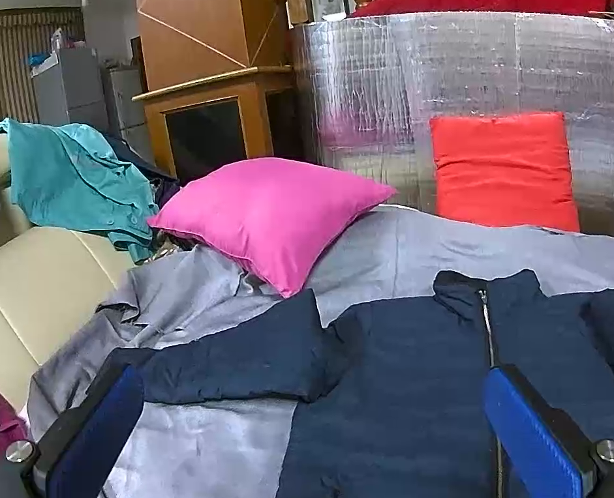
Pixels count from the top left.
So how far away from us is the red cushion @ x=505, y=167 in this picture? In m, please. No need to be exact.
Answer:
0.96
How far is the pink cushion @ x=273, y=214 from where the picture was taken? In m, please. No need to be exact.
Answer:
0.73
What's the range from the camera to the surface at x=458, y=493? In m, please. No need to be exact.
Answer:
0.32
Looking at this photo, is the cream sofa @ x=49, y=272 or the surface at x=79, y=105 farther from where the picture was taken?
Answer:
surface at x=79, y=105
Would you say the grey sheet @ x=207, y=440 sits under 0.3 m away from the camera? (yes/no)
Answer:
No
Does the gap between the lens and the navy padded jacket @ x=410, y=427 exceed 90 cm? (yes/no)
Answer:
No
